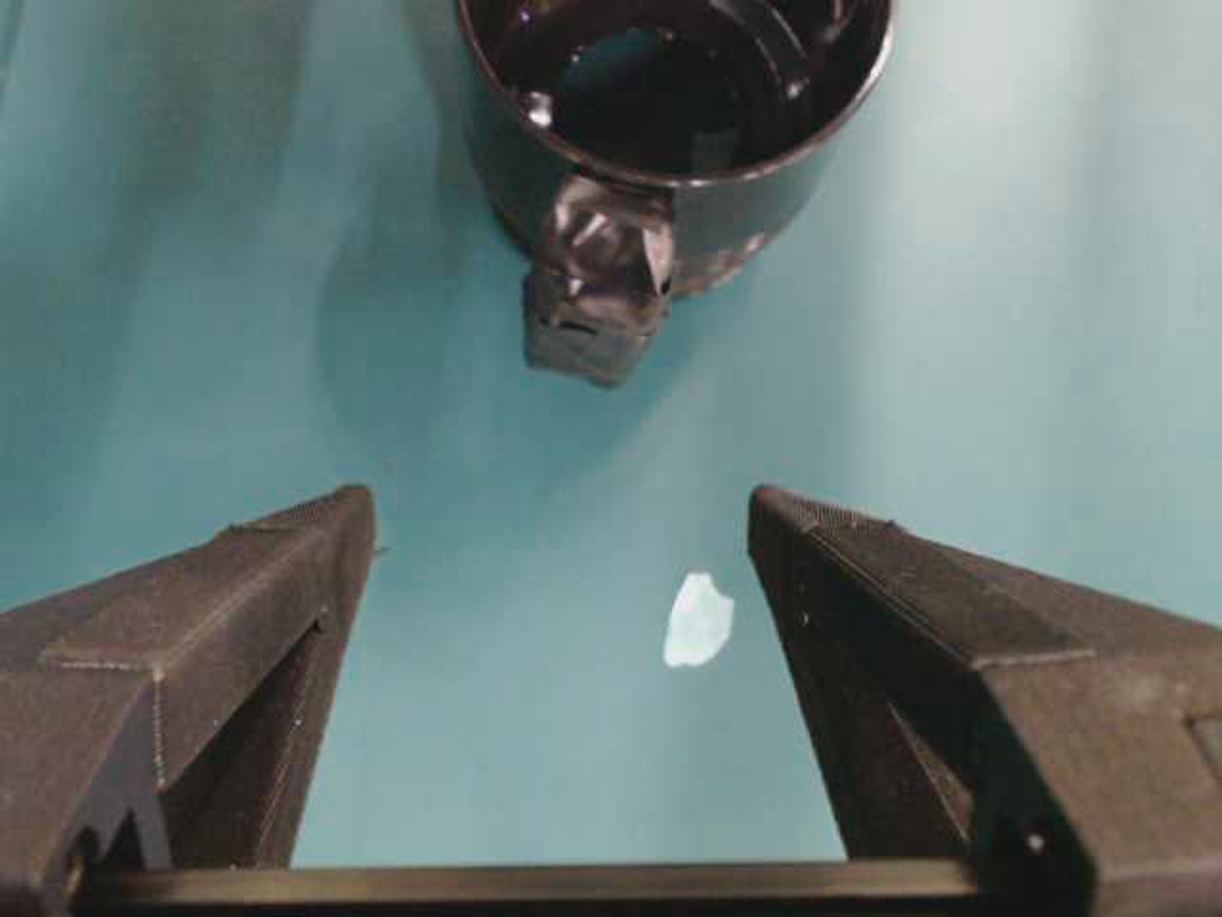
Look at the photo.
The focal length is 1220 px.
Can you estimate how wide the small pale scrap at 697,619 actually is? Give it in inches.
approximately 0.5 in
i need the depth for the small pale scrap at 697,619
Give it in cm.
approximately 23.7 cm
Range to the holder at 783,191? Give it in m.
approximately 0.202 m
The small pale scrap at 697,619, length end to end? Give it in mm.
approximately 19 mm
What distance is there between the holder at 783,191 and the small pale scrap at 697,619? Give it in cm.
approximately 8.4 cm
